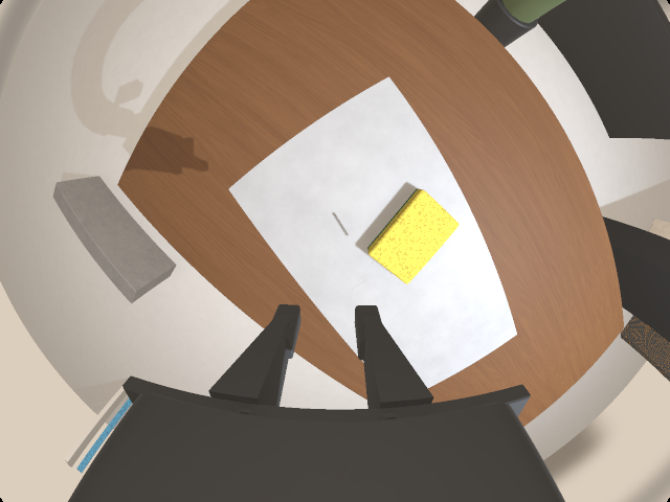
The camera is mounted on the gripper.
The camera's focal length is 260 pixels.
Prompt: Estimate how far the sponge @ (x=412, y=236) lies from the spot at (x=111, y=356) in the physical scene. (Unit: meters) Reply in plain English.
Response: They're about 2.558 m apart.

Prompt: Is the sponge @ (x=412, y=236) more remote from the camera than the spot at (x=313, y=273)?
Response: No

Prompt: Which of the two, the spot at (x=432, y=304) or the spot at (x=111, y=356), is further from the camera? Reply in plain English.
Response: I'd go with the spot at (x=111, y=356).

